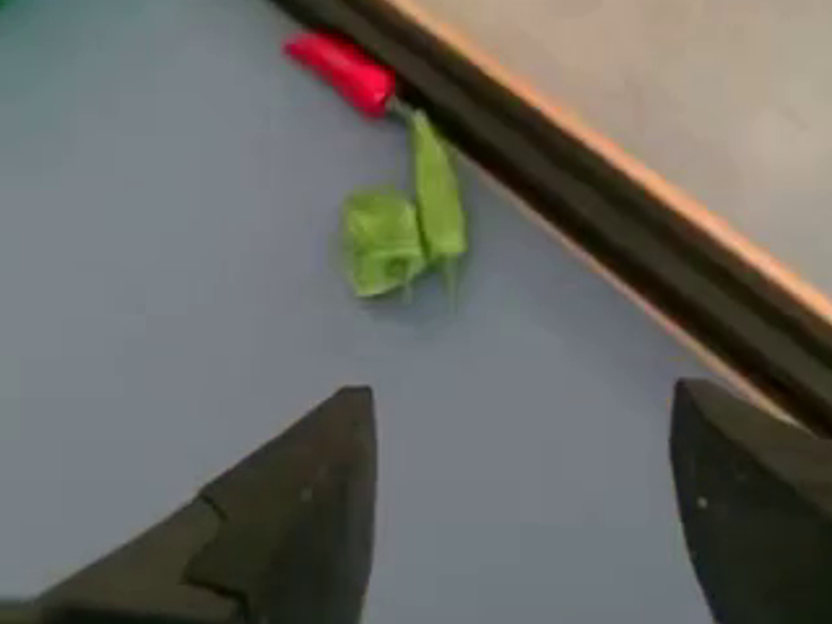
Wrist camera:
Is the gripper's right side, from the camera's view, the side facing the red chili @ 328,58? Answer: no
If the photo is rotated 90 degrees clockwise, which ends up farther right: the small green chili-like pepper @ 380,217 or the red chili @ 328,58? Answer: the red chili
